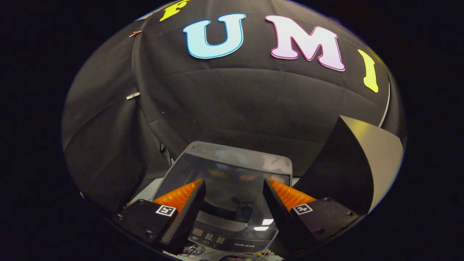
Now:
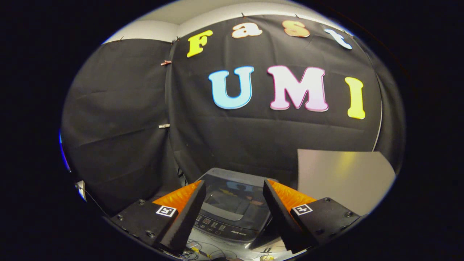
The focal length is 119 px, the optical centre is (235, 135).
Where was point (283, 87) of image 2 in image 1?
[289, 35]
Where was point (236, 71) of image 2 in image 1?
[221, 18]
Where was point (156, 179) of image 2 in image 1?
[138, 160]
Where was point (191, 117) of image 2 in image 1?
[163, 78]
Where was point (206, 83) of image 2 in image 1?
[180, 36]
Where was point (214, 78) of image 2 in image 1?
[190, 29]
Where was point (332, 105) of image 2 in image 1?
[349, 68]
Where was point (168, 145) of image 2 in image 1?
[141, 117]
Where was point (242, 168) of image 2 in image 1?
[233, 136]
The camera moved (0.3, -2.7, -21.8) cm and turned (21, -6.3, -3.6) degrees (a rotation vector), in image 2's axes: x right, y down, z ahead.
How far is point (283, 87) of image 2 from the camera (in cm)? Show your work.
Match in image 1: (289, 35)
Lens distortion: too large to triangulate
Depth ~ 60.7 cm
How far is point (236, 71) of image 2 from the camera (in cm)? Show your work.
Match in image 1: (221, 18)
Lens distortion: too large to triangulate
Depth ~ 68.1 cm
